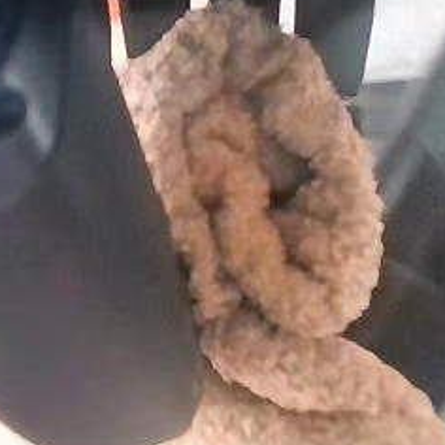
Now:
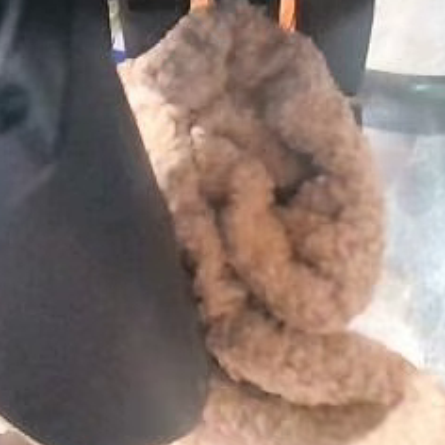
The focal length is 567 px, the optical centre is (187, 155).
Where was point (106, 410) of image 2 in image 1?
moved
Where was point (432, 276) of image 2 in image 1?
hidden
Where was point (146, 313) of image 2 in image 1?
moved
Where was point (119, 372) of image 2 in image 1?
moved
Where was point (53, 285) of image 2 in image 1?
on the gripper
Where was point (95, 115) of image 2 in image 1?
on the gripper
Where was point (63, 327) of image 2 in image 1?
on the gripper
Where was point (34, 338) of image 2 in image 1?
on the gripper
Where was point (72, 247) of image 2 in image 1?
on the gripper
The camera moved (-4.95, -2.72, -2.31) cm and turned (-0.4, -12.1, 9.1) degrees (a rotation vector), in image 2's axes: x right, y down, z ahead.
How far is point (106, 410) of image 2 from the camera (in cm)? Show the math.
Match in image 1: it moved, so can't triangulate
Depth ≈ 7.8 cm
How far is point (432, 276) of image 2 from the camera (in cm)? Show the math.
Match in image 1: hidden, so can't triangulate
Depth ≈ 73.9 cm
